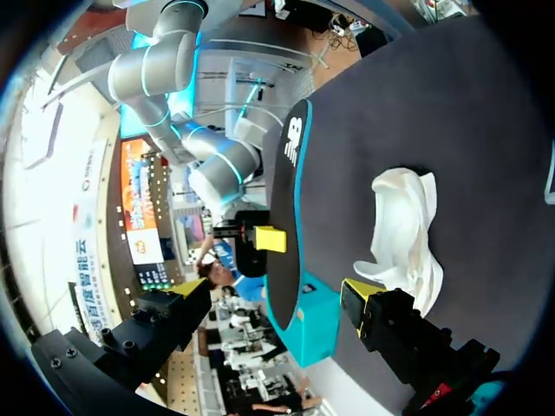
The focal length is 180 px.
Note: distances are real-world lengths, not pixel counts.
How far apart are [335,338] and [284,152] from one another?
25.07 inches

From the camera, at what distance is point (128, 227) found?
549.0cm

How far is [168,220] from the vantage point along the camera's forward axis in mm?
6154

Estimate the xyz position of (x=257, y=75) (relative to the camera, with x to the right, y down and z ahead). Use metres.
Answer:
(-0.304, -2.185, 2.334)

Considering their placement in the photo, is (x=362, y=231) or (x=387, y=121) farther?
(x=362, y=231)

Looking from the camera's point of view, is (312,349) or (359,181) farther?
(312,349)

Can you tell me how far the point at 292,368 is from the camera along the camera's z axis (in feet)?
10.759

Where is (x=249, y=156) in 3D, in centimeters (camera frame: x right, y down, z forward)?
(-6.4, -13.2, 41.9)

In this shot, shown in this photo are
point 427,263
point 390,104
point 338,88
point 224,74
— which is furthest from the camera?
point 224,74

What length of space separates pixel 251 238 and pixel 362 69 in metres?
0.452

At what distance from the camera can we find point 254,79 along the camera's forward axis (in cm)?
247.0

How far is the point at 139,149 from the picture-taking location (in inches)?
200.66

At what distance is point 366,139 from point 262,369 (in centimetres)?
565.2

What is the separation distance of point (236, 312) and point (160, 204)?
15.387ft

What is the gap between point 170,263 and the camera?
6507 millimetres

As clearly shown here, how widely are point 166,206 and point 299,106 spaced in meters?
7.169

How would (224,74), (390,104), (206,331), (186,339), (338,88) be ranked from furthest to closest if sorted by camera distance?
(206,331)
(224,74)
(338,88)
(390,104)
(186,339)

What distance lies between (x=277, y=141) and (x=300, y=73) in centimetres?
168.9

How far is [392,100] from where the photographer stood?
265mm

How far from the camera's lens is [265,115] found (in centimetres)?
293.6

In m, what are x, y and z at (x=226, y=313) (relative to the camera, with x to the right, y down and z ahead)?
(-1.929, 3.952, 6.221)

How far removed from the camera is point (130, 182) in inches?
206.38

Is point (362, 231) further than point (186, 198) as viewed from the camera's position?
No
